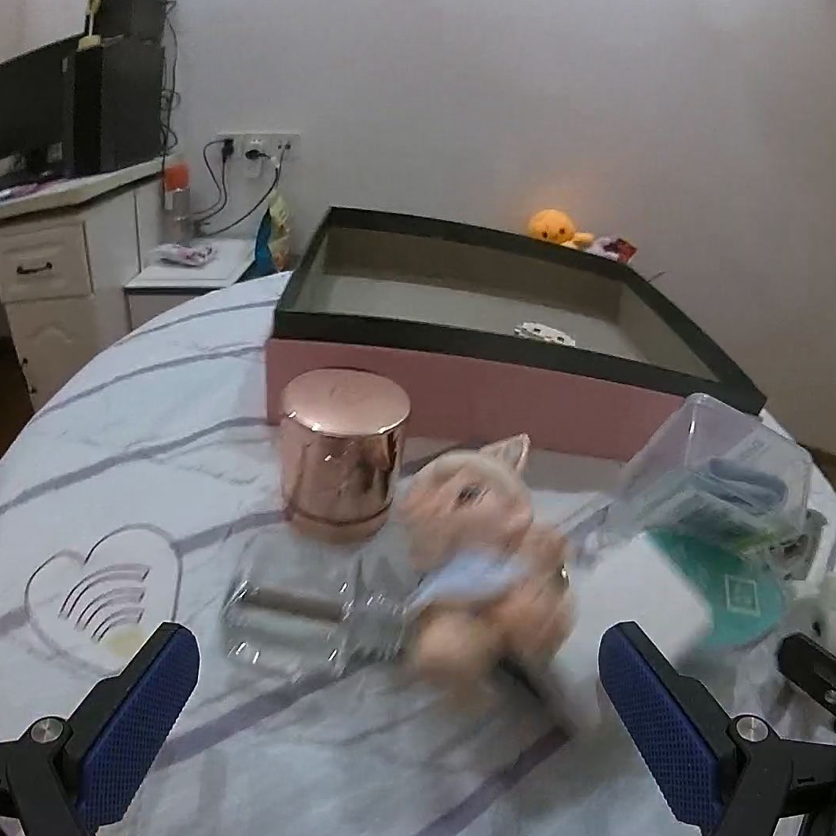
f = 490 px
Query: What's the biggest dimension of the rose-gold cylindrical tin located at (342, 425)? Round it.
Result: Approx. 6 cm
Query: Width of the rose-gold cylindrical tin located at (342, 425) please. Round it.
Result: Approx. 4 cm
Query: Depth to the pink doll located at (490, 595), please. Round it.
Result: Approx. 12 cm
